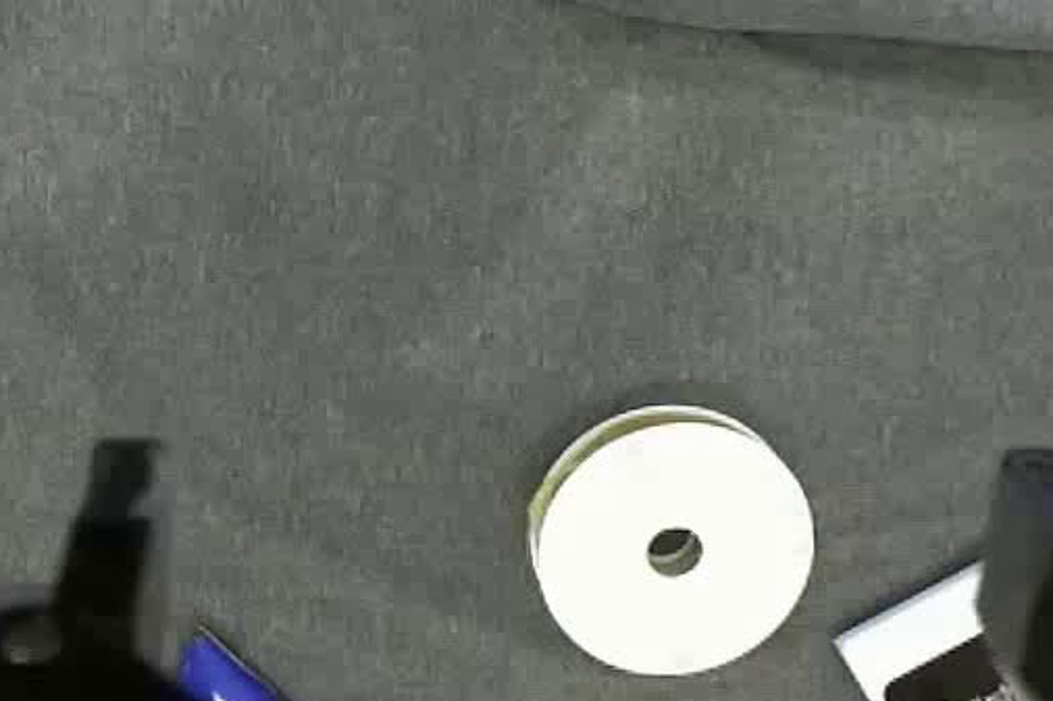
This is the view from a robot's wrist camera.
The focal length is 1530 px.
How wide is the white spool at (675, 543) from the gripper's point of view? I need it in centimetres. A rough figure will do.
Approx. 10 cm
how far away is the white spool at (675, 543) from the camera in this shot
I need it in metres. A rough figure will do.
Approx. 0.57 m
